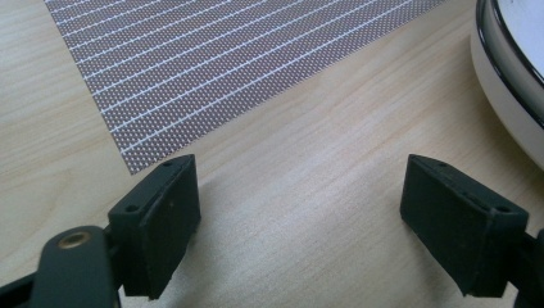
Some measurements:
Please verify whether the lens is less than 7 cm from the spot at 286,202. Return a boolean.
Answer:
False
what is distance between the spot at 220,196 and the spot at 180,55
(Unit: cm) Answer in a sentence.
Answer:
The 3D distance between the spot at 220,196 and the spot at 180,55 comes to 8.2 cm.
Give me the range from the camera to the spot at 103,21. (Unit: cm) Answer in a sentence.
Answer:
The distance between the lens and the spot at 103,21 is 15.8 cm.
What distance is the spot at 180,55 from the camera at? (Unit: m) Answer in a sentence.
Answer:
The spot at 180,55 appears at a camera distance of 0.144 m.
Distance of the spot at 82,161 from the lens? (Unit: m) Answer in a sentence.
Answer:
In camera coordinates, the spot at 82,161 has a depth of 0.114 m.
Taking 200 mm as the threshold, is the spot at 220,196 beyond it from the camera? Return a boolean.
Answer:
False
